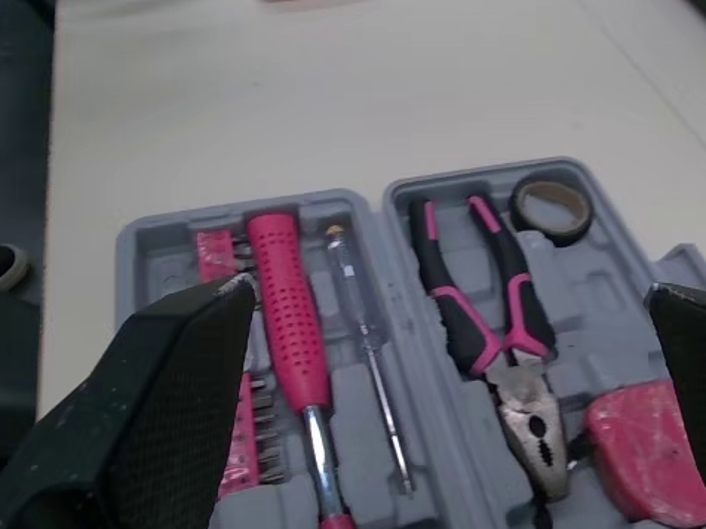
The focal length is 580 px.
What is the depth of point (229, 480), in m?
0.21
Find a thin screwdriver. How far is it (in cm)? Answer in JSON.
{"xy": [353, 304], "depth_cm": 26.9}
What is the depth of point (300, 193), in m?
0.33
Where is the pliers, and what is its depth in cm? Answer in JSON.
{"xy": [507, 363], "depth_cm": 25.8}
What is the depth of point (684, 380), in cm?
9.2
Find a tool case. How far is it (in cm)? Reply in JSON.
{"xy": [472, 497], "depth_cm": 21.8}
